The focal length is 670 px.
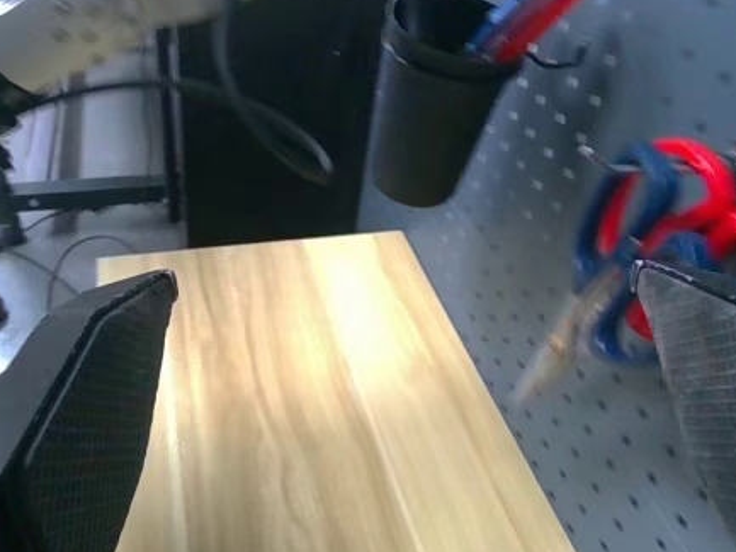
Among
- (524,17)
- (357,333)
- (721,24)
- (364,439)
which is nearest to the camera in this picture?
(721,24)

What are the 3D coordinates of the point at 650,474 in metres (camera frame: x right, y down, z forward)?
(0.144, 0.101, 0.350)

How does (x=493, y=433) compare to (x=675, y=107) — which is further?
(x=493, y=433)

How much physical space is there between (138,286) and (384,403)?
0.419m

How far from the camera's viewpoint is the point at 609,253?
295mm

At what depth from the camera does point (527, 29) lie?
0.330 metres

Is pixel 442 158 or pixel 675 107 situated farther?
pixel 442 158

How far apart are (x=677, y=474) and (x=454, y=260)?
10.24 inches

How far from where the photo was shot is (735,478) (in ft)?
0.275

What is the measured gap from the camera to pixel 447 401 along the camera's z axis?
1.664 feet

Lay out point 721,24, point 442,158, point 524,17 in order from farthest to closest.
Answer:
point 442,158 > point 524,17 > point 721,24

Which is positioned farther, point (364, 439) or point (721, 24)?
point (364, 439)

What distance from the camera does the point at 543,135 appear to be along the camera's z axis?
39.6 centimetres

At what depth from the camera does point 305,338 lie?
536mm

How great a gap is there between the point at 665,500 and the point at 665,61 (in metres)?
0.213

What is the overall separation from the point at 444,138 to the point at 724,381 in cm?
29.6

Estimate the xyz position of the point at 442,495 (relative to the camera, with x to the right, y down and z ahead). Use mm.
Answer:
(49, 143, 448)

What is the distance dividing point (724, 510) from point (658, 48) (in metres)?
0.266

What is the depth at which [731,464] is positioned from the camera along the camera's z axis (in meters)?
0.084

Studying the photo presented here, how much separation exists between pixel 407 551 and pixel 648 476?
0.493 ft

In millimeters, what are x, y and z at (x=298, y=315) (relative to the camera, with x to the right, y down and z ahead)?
(-58, 32, 556)

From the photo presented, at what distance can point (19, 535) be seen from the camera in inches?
2.46

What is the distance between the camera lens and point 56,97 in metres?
0.290
